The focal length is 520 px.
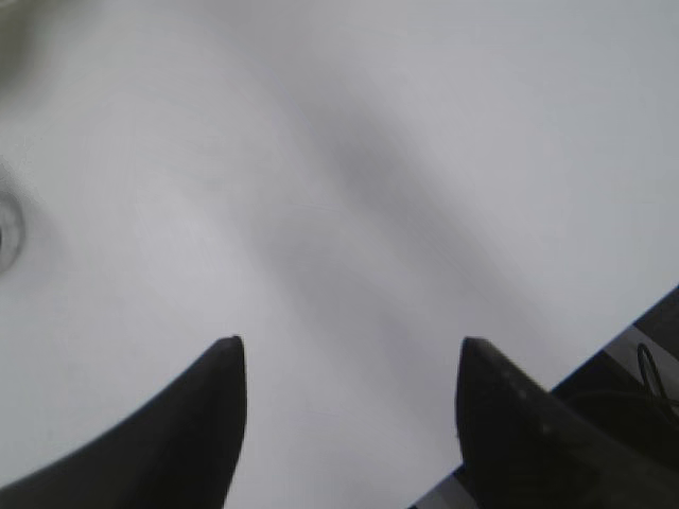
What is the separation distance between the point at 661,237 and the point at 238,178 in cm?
27.5

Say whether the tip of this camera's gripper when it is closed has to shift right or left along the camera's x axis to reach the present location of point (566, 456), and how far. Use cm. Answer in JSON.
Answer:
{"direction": "right", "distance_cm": 2.9}

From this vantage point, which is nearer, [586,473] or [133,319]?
[586,473]

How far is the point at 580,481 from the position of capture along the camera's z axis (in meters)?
0.067

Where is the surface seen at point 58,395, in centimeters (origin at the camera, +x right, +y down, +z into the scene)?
(-16.6, 9.3, 31.2)

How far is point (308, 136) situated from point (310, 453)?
0.649 feet

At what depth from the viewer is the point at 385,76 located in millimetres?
319

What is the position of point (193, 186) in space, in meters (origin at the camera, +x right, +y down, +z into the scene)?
(-0.087, -0.031, 0.312)

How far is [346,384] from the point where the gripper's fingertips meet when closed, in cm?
21.8

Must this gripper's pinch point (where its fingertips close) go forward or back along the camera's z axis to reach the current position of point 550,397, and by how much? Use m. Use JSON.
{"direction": "back", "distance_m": 0.029}

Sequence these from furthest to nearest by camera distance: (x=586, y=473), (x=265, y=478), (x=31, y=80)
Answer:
(x=265, y=478) → (x=31, y=80) → (x=586, y=473)

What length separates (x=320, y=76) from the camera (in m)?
0.315

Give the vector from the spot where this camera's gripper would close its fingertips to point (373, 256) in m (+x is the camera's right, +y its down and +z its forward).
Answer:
(0.019, -0.020, 0.205)

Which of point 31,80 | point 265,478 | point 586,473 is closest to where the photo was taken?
point 586,473

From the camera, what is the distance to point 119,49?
30.3 cm

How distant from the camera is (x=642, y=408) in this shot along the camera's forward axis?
2.029ft

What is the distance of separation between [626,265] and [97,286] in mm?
331

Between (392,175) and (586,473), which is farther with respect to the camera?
(392,175)

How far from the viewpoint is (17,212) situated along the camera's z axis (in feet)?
0.993

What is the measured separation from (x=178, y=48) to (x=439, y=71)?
156mm

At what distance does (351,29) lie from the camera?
315mm

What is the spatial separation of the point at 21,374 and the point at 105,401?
50 millimetres

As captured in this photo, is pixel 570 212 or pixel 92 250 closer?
pixel 92 250

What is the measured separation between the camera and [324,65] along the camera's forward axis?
1.033 ft

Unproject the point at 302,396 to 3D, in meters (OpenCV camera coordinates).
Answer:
(-0.023, 0.099, 0.327)

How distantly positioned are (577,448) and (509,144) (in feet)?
0.915

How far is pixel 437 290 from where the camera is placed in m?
0.331
